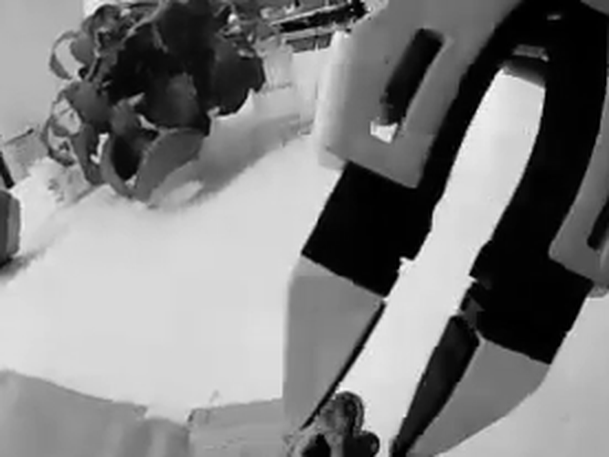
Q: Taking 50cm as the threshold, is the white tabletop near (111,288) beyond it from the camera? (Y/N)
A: N
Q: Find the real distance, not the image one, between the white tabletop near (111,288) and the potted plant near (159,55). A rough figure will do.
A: 31cm
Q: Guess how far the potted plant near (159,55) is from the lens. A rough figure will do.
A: 56cm
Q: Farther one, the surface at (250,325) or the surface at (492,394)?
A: the surface at (250,325)
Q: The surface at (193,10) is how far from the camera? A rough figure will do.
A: 58cm
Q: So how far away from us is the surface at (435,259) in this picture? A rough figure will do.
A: 33cm
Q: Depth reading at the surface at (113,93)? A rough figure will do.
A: 58cm
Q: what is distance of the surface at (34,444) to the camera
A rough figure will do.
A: 24cm
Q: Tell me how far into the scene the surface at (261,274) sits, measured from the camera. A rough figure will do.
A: 36cm
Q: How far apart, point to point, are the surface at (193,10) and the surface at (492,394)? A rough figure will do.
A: 62cm
